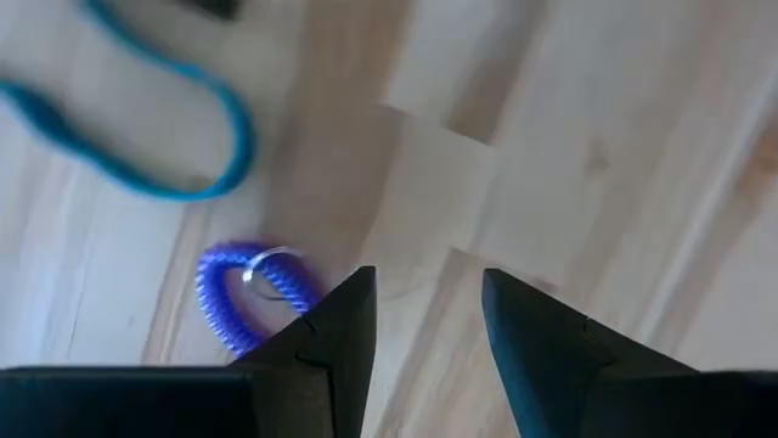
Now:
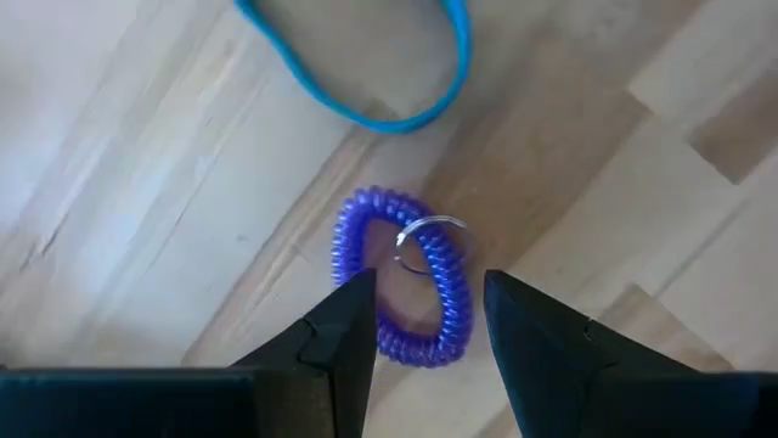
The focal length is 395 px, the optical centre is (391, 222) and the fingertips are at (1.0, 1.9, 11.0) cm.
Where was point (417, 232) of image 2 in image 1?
[259, 267]
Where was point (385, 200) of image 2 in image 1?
[231, 249]
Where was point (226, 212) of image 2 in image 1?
[112, 304]
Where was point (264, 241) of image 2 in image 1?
[152, 316]
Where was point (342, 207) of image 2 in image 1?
[199, 267]
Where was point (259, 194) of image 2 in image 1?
[133, 280]
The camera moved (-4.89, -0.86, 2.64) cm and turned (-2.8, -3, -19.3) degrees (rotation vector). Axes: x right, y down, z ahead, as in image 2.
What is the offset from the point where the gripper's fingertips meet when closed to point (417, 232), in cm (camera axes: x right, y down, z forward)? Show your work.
In image 1: (259, 267)
Lens distortion: small
Corrected for the turn = (259, 267) rotated by (2.8, 3, 19.3) degrees = (277, 205)
Disparity in x = 277 - 417 = -140 px
Pixels from centre = 277 - 391 = -114 px
Depth = (focal length × move right - pixels from centre × move ahead) / disparity = (395 × (-4.89) - (-114) × 2.64) / (-140) = (-1931.55 - (-300.96)) / (-140) = -1630.59 / (-140) = 11.6 cm
Right of the camera = (x - centre x) × depth / focal length = (417 - 391) × 11.6 / 395 = 0.8 cm
Down from the camera = (y - centre y) × depth / focal length = (232 - 222) × 11.6 / 395 = 0.3 cm
From the fingertips = (right, down, depth) - fingertips = (0.8, 0.3, 11.6) - (1.0, 1.9, 11.0) = (-0.2, -1.6, 0.6) cm
Is that point where the fingertips would close? maybe
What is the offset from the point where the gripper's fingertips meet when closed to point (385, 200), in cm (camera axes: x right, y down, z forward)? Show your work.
In image 1: (231, 249)
Lens distortion: small
Corrected for the turn = (231, 249) rotated by (2.8, 3, 19.3) degrees = (257, 180)
Disparity in x = 257 - 385 = -128 px
Pixels from centre = 257 - 391 = -134 px
Depth = (focal length × move right - pixels from centre × move ahead) / disparity = (395 × (-4.89) - (-134) × 2.64) / (-128) = (-1931.55 - (-353.76)) / (-128) = -1577.79 / (-128) = 12.3 cm
Right of the camera = (x - centre x) × depth / focal length = (385 - 391) × 12.3 / 395 = -0.2 cm
Down from the camera = (y - centre y) × depth / focal length = (200 - 222) × 12.3 / 395 = -0.7 cm
From the fingertips = (right, down, depth) - fingertips = (-0.2, -0.7, 12.3) - (1.0, 1.9, 11.0) = (-1.2, -2.6, 1.3) cm
Is that point where the fingertips would close? no
